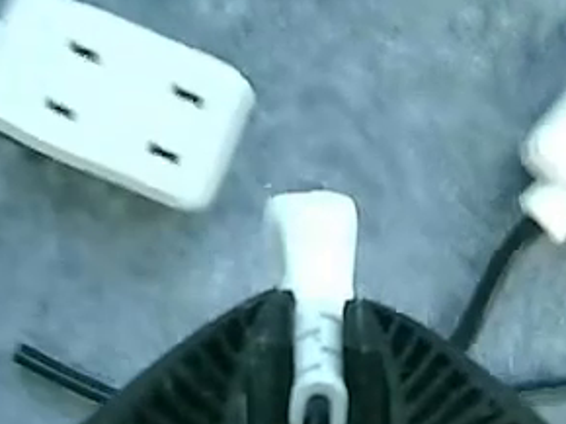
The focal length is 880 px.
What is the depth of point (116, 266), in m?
0.187
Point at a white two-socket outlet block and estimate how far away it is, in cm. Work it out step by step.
Position in the image: (108, 94)
Edge pixels: (68, 165), (127, 22)
Apparent size = √((127 - 68)² + (165 - 22)²) = 155 px
True size ≈ 3.0 cm
Depth = focal length · true size / apparent size = 880 · 3.0 / 155 = 17.0 cm
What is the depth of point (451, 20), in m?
0.195
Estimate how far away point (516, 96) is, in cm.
19.4
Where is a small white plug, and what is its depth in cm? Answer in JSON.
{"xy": [311, 245], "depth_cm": 13.9}
